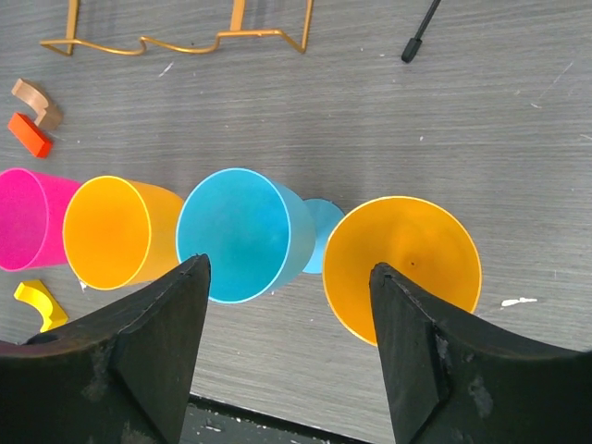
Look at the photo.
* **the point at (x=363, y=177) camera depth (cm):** 39.0
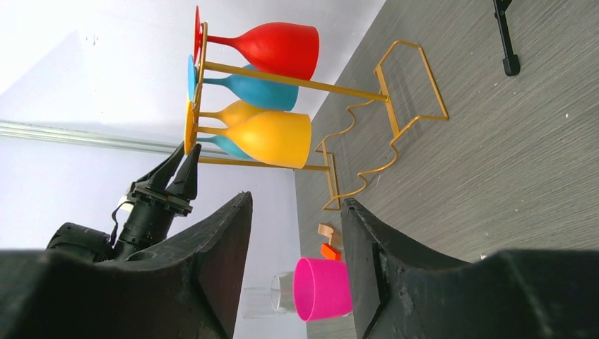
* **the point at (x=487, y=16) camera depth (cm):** 38.1
